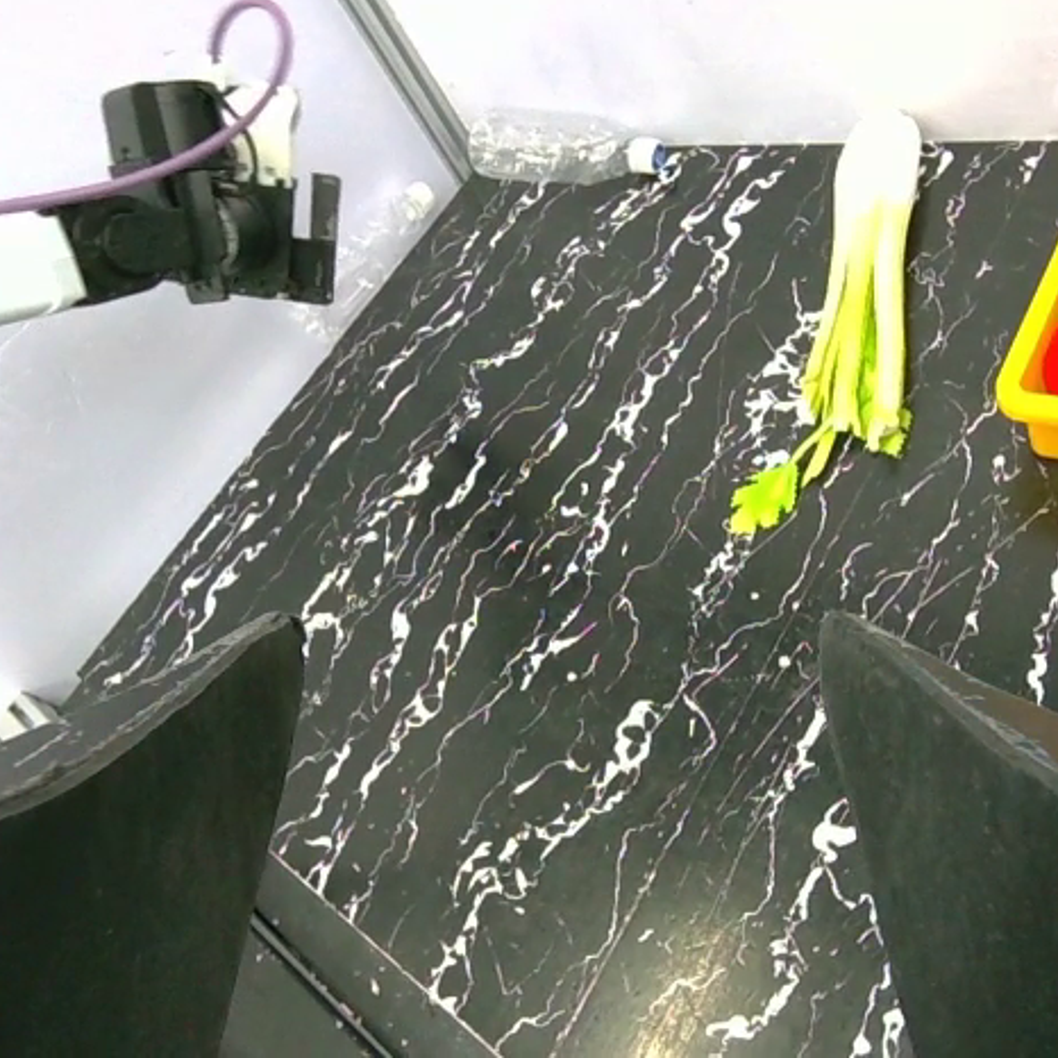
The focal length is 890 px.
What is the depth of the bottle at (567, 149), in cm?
87.7
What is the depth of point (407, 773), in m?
0.58
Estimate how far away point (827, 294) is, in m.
0.62
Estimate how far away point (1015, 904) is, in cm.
8.4
